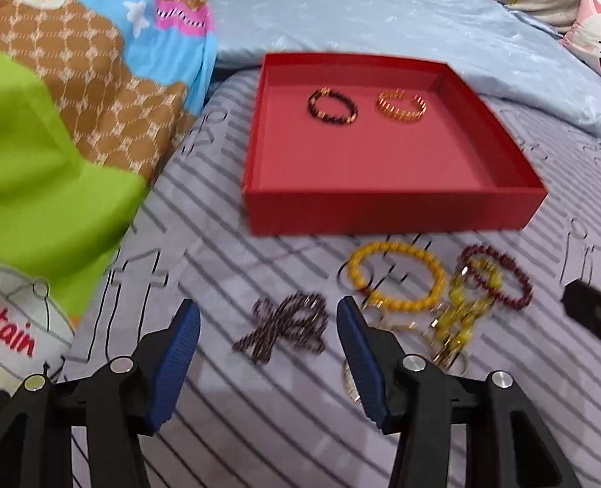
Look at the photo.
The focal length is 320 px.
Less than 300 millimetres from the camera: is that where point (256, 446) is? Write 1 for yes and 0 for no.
1
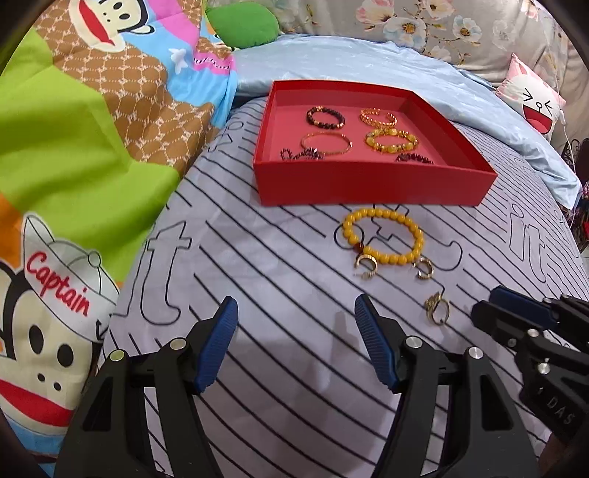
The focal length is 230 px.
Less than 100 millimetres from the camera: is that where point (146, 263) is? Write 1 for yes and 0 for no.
0
